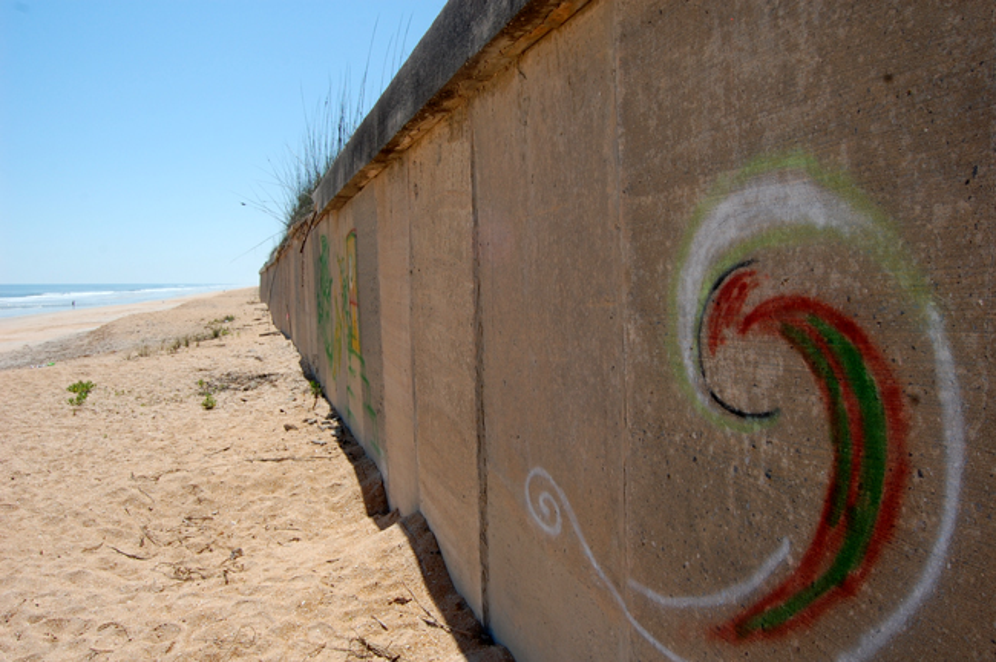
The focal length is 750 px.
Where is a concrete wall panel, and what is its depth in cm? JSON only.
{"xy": [446, 347], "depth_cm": 319.0}
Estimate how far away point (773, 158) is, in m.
1.636
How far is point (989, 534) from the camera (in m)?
1.372
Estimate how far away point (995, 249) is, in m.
1.366
